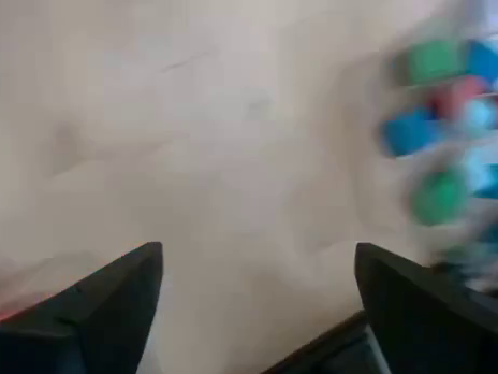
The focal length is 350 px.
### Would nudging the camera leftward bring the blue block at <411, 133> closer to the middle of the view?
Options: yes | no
no

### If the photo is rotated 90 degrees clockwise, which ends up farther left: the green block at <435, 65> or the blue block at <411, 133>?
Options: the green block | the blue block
the blue block

